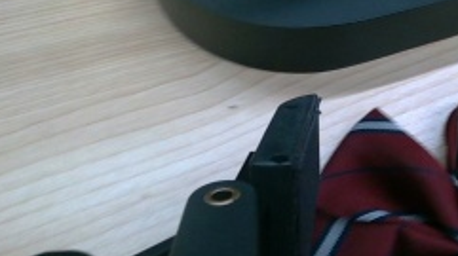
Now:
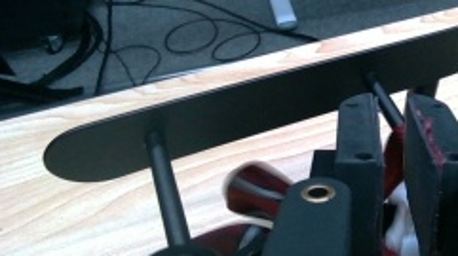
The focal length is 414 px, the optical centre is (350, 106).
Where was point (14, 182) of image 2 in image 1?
out of view
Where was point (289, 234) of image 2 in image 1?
on the gripper
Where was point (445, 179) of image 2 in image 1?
on the gripper
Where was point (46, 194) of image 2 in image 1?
out of view
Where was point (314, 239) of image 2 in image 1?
on the gripper
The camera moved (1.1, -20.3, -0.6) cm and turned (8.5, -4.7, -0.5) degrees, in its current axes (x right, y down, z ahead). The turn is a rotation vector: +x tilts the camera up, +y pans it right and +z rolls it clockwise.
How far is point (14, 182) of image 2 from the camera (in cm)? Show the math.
In image 1: out of view, so can't triangulate
Estimated depth ≈ 31.9 cm
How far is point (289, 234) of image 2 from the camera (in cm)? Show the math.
In image 1: it moves with the camera, so can't triangulate
Estimated depth ≈ 6.1 cm
